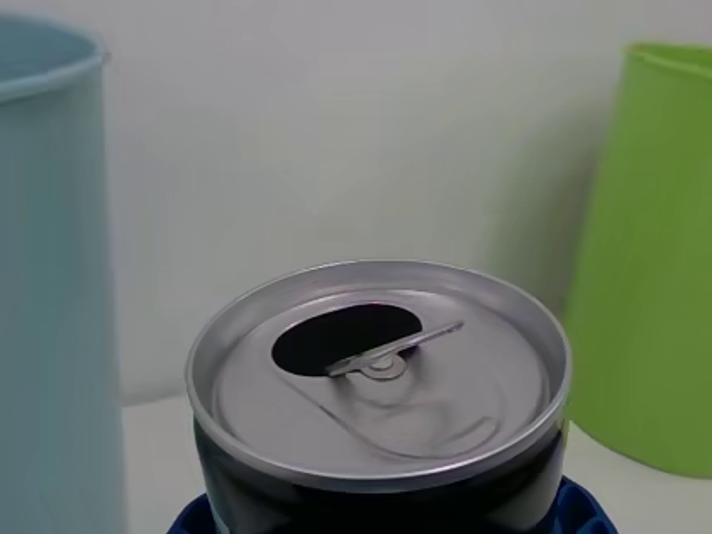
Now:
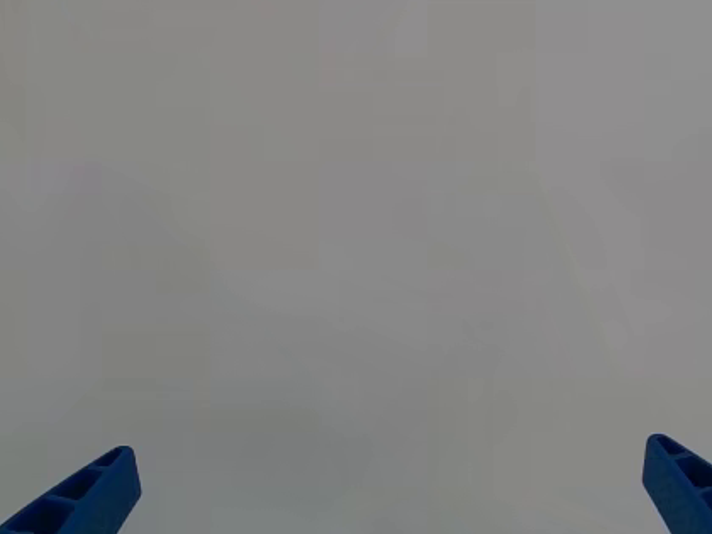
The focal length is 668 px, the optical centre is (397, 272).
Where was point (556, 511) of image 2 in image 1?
[214, 33]
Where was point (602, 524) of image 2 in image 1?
[267, 57]
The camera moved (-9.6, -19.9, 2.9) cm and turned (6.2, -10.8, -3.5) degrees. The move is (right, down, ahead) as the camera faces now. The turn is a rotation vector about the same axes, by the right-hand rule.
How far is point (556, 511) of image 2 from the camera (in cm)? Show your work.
Match in image 1: (214, 33)
Lens distortion: small
Without the rotation = (214, 33) rotated by (-6.2, 10.8, 3.5) degrees = (360, 112)
Disparity in y = 112 - 511 = -399 px
Pixels from centre = 112 - 272 = -160 px
Depth = (focal length * move down - pixels from centre * move ahead) / disparity = (668 * (-19.9) - (-160) * 2.9) / (-399) = (-13293.2 - (-464)) / (-399) = -12829.2 / (-399) = 32.2 cm
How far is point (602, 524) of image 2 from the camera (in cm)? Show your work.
Match in image 1: (267, 57)
Lens distortion: small
Without the rotation = (267, 57) rotated by (-6.2, 10.8, 3.5) degrees = (407, 134)
Disparity in y = 134 - 524 = -390 px
Pixels from centre = 134 - 272 = -138 px
Depth = (focal length * move down - pixels from centre * move ahead) / disparity = (668 * (-19.9) - (-138) * 2.9) / (-390) = (-13293.2 - (-400.2)) / (-390) = -12893 / (-390) = 33.1 cm
